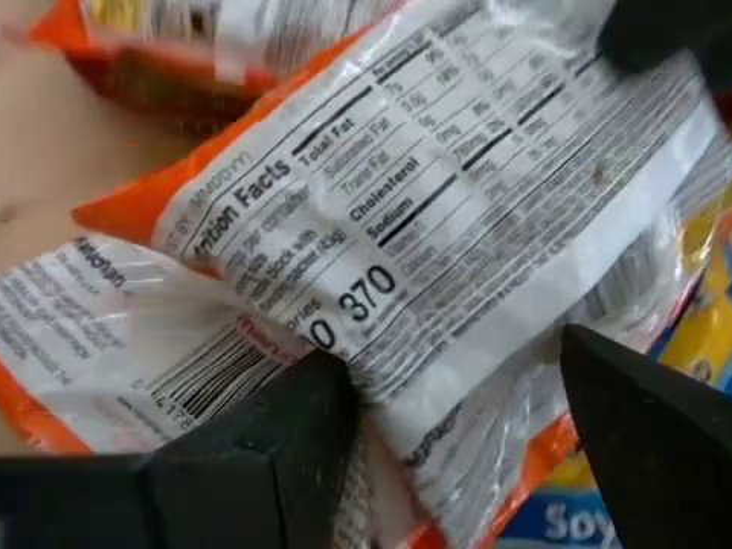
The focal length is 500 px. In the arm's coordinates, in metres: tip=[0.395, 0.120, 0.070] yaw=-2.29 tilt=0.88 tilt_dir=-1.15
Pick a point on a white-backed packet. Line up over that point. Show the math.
White-backed packet: pixel (438, 215)
Spot straight below the gripper: (452, 357)
Gap right in the image: about -0.015 m
Gap up in the image: about 0.022 m
Image right, in the arm's axes = (cos(yaw), sin(yaw)) = (cos(-2.29), sin(-2.29)) = (-0.659, -0.752)
Image up, in the arm's axes = (-sin(yaw), cos(yaw)) = (0.752, -0.659)
Move = gap right * image right + gap up * image up = -0.015 * (-0.659, -0.752) + 0.022 * (0.752, -0.659) = (0.026, -0.003) m
Goal = tip + move = (0.395, 0.120) + (0.026, -0.003) = (0.421, 0.117) m
Length of the move = sqrt(0.026^2 + (-0.003)^2) = 0.026 m
Already lined up (within 0.02 m)? 0.026 >= 0.02, so no
